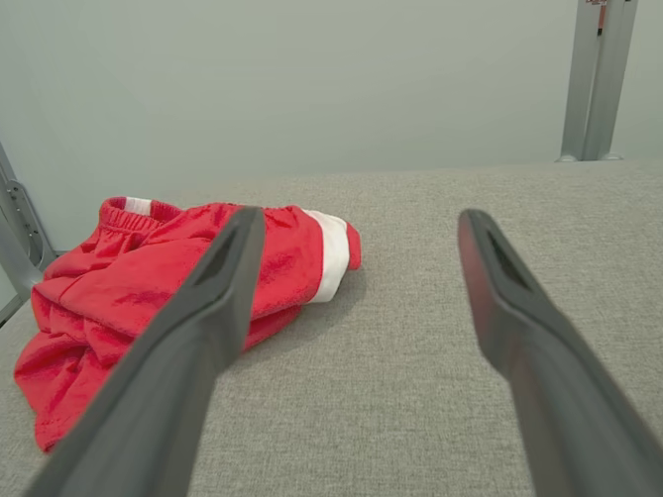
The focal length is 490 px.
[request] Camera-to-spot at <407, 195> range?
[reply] 40.9 centimeters
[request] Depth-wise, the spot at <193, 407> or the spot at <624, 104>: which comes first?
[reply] The spot at <193, 407>
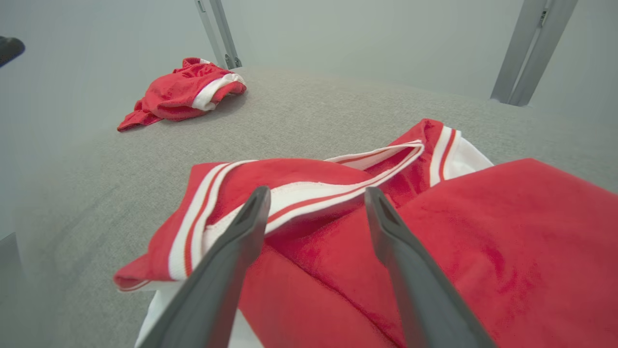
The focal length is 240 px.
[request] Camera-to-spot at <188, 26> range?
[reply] 80.4 centimeters
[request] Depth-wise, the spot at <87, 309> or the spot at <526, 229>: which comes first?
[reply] The spot at <526, 229>
